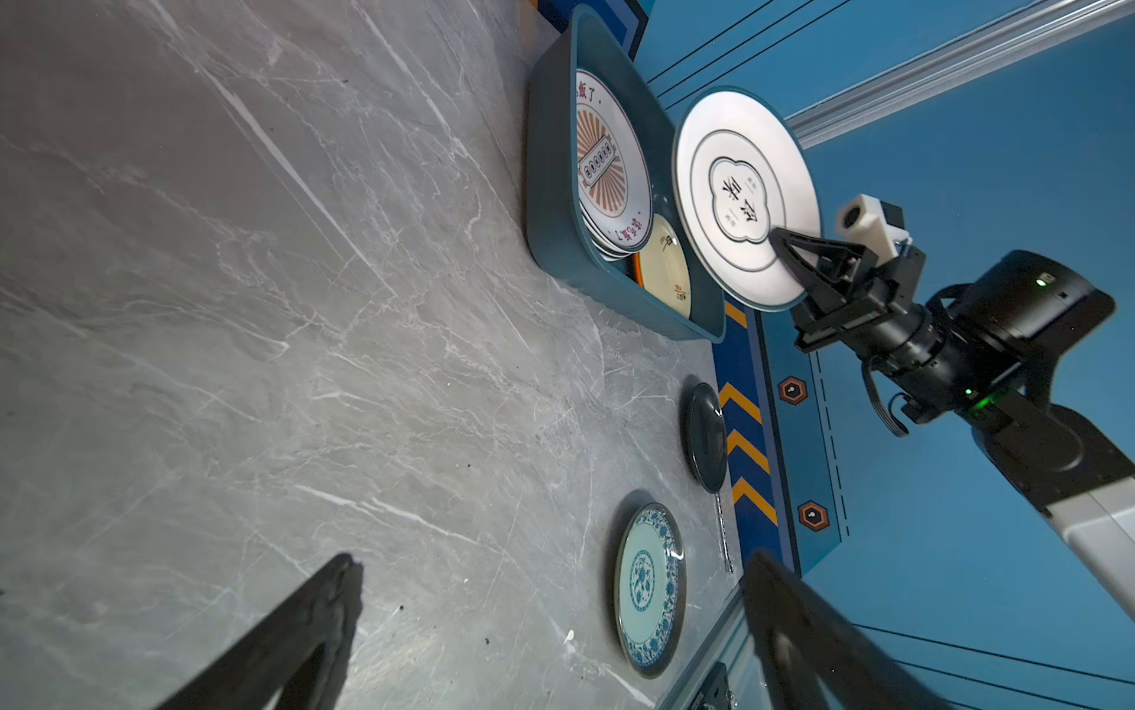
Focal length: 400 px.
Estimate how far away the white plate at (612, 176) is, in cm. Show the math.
Actual size ≈ 17.3 cm
Edges: (599, 80), (623, 249)
Size in pixels = √((623 - 599)² + (249 - 80)²) = 171 px
Depth = focal length × actual size / size in pixels = 400 × 17.3 / 171 = 40.5 cm
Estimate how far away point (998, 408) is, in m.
0.299
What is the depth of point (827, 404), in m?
0.664
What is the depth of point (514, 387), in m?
0.324
